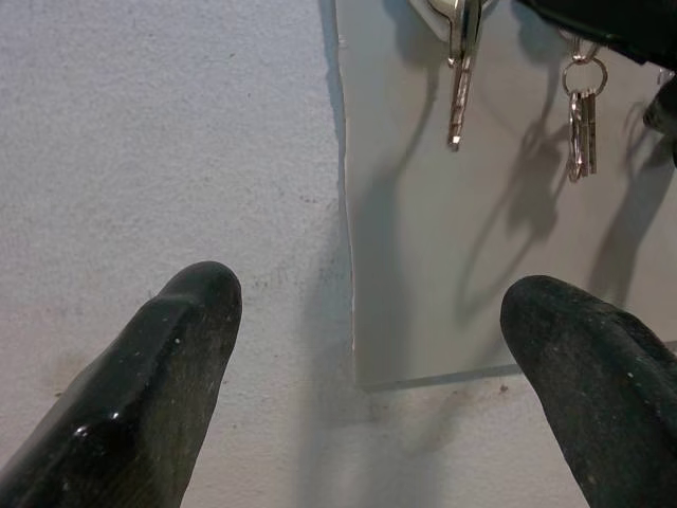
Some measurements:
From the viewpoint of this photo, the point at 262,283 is 21 cm away.
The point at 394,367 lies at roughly 24 cm from the camera.
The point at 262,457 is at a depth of 25 cm.
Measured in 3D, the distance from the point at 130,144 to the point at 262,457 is 18 cm.
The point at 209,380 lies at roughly 8 cm from the camera.
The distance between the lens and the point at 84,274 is 20 cm.
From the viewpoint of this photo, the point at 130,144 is 18 cm away.
